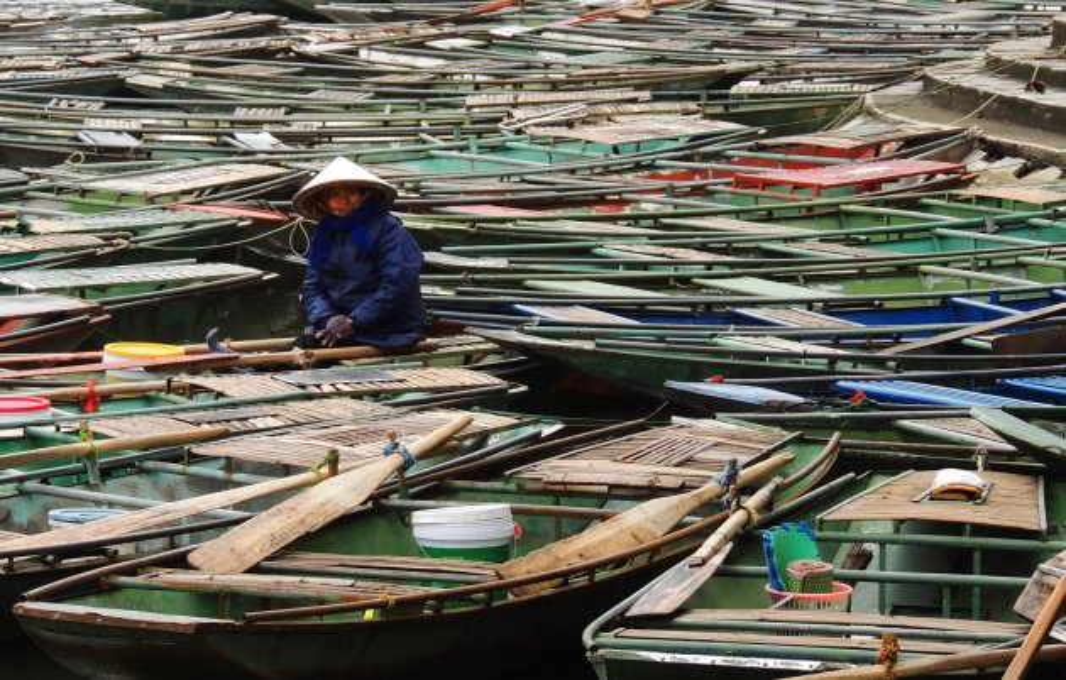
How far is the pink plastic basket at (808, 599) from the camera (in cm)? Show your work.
Edge pixels: (765, 591), (852, 594)
Actual size ≈ 31.6 cm
Size in pixels = √((852 − 765)² + (594 − 591)²) = 87 px
Focal length ≈ 2290 px
Distance from the camera = focal length × actual size / size in pixels = 2290 × 31.6 / 87 = 831.8 cm
